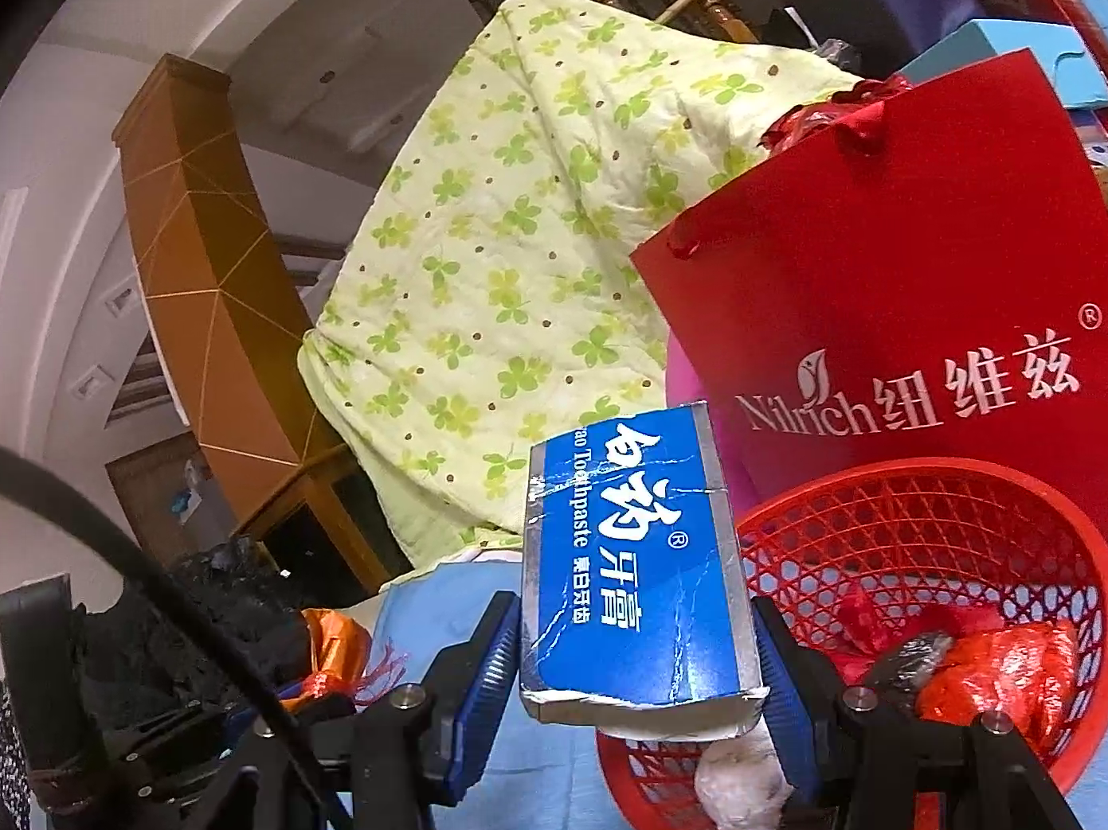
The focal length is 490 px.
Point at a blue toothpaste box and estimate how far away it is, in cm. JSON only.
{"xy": [632, 572], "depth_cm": 11.4}
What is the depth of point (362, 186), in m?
2.86
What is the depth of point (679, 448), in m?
0.14
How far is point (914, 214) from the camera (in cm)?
17.9
